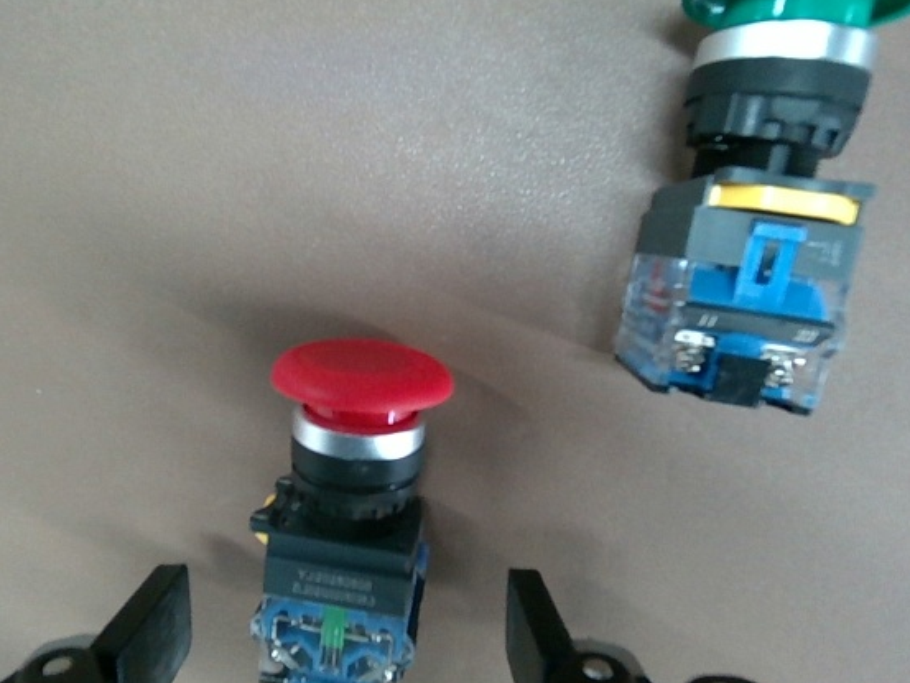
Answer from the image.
Question: To approach the green button at (x=762, y=211) from its side facing toward the gripper, should you come in from the right or left, in the camera's view?
Answer: Left

Question: Packing a shelf left to right in the order shown in the photo, does the green button at (x=762, y=211) go in before or after the red button at (x=354, y=507)?
Answer: After

Question: If you crop this photo a little at a time from the bottom edge, which of the red button at (x=354, y=507) or the green button at (x=762, y=211) gets cut off first?
Answer: The red button

